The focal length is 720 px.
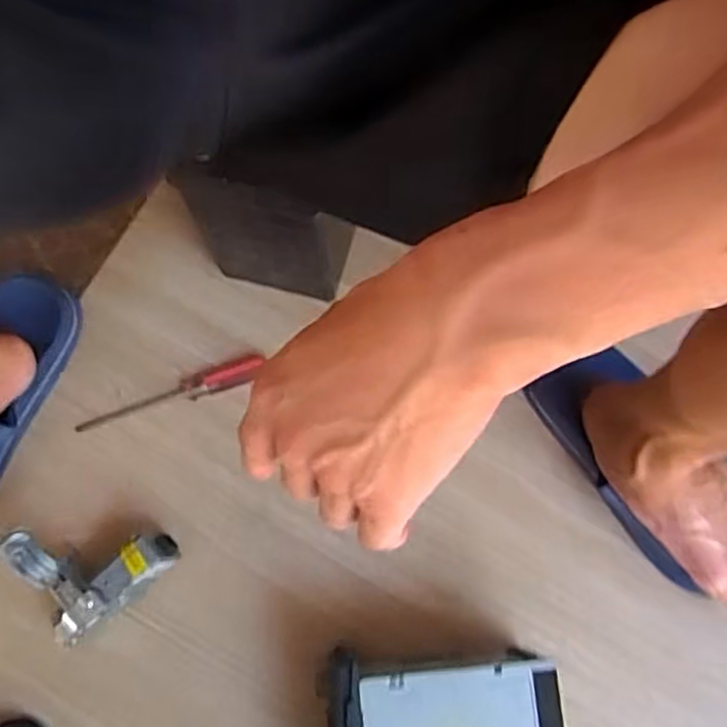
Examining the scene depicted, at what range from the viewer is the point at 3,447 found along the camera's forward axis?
659 millimetres

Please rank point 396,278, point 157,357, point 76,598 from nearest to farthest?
point 396,278 → point 76,598 → point 157,357

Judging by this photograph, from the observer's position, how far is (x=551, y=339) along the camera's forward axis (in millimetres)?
222

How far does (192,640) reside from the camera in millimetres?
648

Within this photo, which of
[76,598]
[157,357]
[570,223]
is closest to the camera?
[570,223]

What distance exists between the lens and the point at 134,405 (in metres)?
0.717

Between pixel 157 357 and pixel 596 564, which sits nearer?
pixel 596 564

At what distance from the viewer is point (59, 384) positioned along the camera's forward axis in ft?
2.350

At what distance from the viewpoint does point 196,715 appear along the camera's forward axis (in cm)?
62.5

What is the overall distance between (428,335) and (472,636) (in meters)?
0.495

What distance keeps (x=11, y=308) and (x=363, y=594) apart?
0.437 meters

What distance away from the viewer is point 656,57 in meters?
0.298

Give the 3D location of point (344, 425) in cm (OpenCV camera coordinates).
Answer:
(-0.7, 2.3, 26.1)

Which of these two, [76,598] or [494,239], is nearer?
[494,239]

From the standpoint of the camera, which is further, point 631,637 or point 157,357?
point 157,357

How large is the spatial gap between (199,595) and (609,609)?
1.260ft

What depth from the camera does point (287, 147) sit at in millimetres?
451

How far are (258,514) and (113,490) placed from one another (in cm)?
14.4

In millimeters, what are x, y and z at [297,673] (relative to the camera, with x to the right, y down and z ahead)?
(-61, 286, 631)

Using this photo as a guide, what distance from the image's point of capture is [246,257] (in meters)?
0.681

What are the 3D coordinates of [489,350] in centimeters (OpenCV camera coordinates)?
(3.9, -0.3, 22.5)

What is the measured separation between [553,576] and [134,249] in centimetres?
52.6

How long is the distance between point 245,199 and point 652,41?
1.178ft
